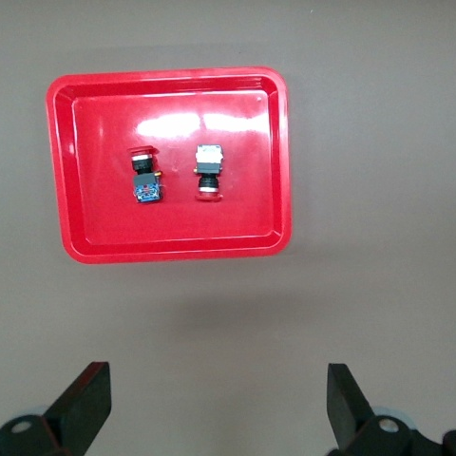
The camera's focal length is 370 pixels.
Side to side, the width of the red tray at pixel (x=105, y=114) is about 32.8 cm.
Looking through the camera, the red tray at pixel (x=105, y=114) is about 52.8 cm away.
